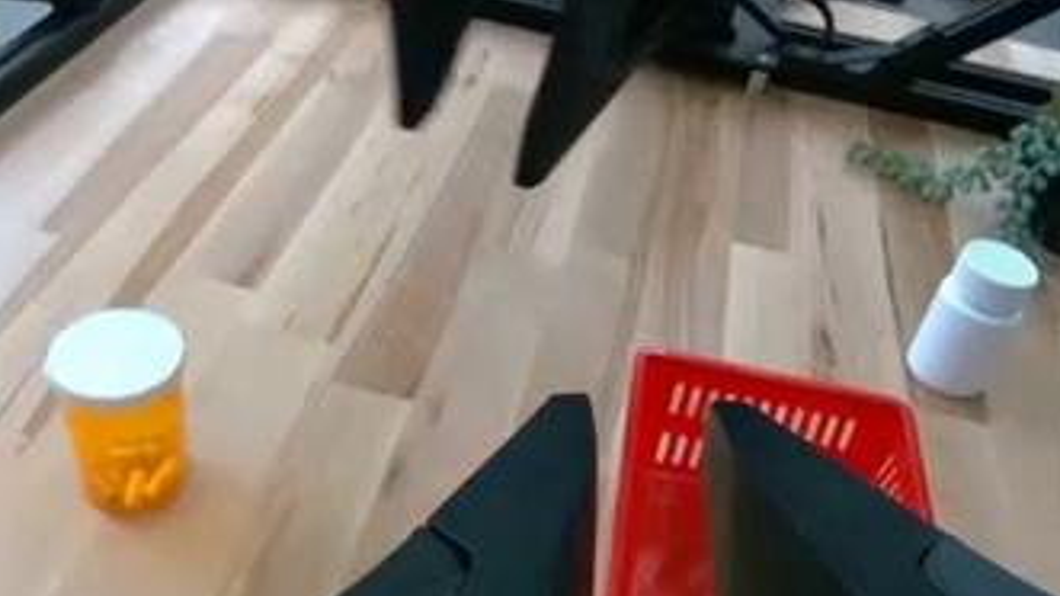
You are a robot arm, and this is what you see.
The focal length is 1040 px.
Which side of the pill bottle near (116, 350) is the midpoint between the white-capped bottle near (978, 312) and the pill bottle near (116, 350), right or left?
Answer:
right
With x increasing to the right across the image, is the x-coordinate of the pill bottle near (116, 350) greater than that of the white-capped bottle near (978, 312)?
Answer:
no
